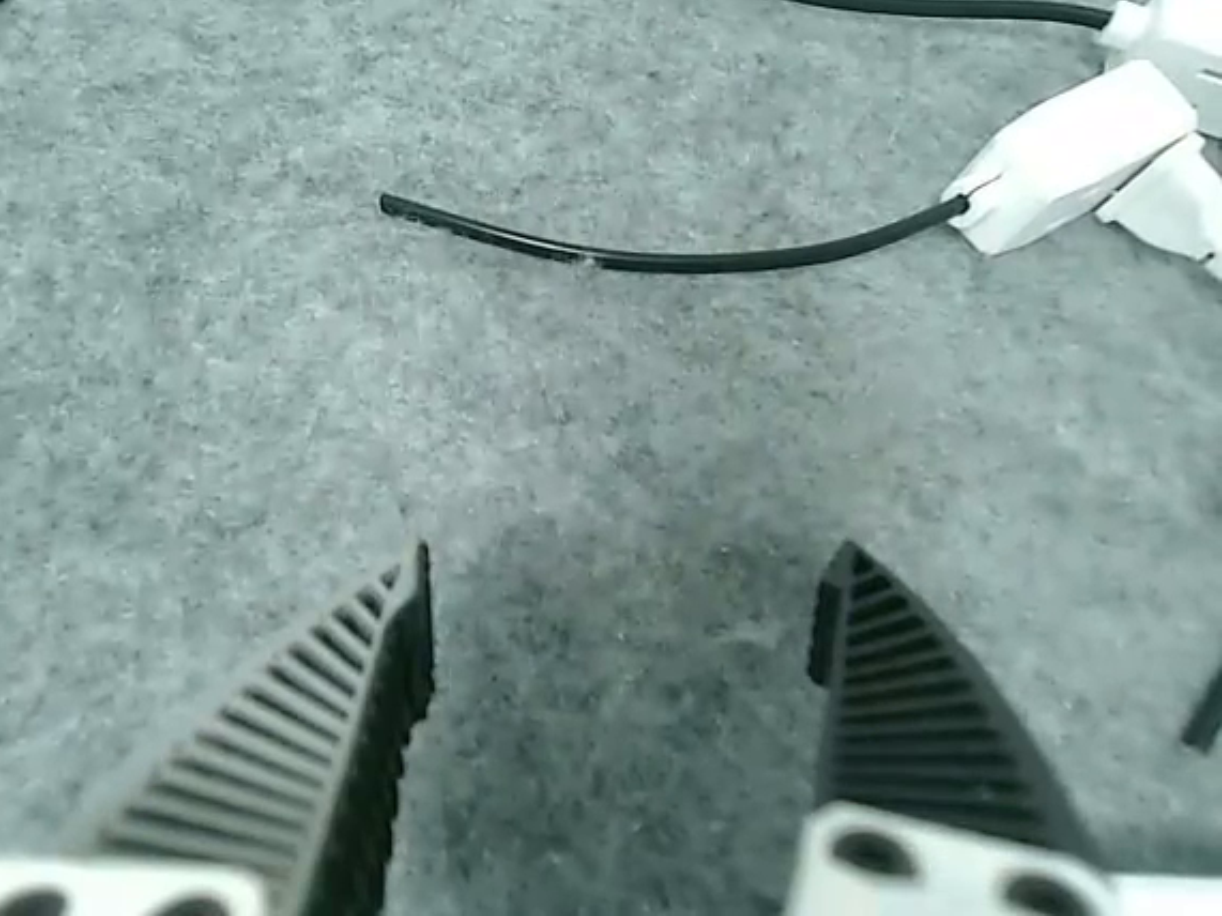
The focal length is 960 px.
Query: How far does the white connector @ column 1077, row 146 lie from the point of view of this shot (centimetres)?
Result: 20.4 centimetres
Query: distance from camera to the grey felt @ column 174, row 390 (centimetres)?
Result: 18.4 centimetres
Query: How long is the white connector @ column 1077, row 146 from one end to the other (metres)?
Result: 0.057 metres
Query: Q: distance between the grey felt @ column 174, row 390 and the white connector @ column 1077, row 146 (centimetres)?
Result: 19.1 centimetres
